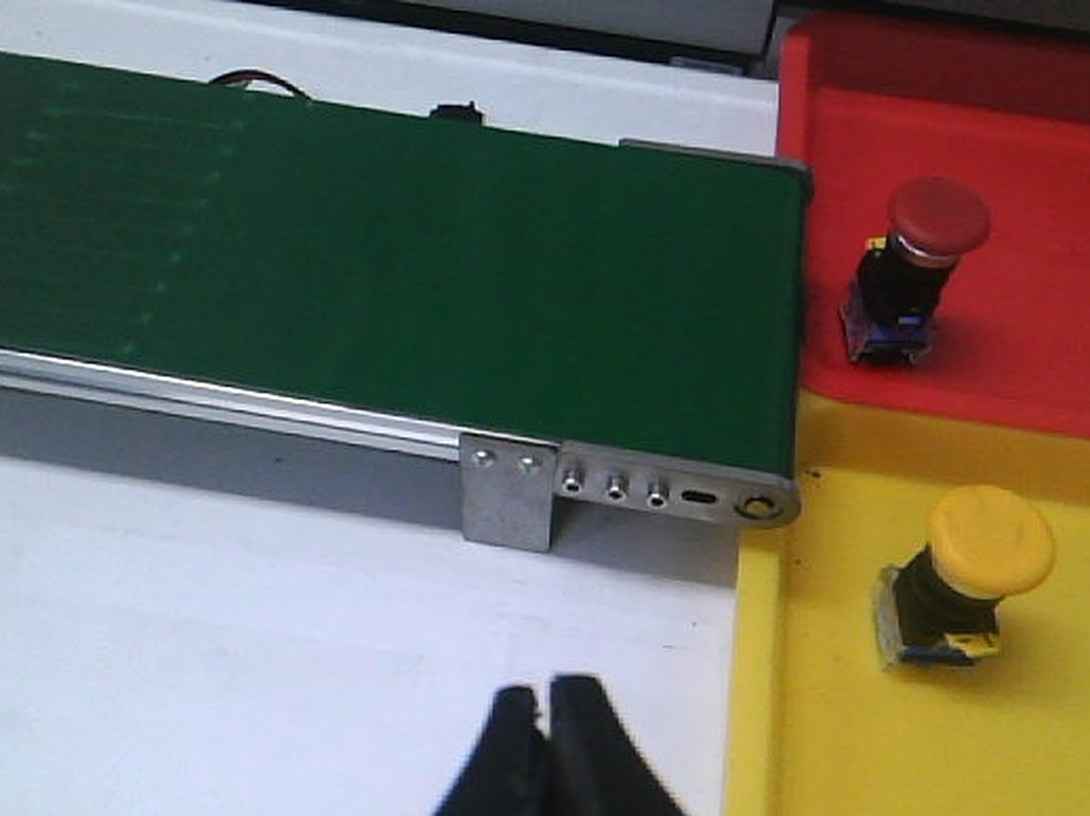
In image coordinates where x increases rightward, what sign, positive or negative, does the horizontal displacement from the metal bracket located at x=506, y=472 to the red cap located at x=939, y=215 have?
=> positive
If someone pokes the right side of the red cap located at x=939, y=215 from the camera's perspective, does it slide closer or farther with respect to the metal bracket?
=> closer
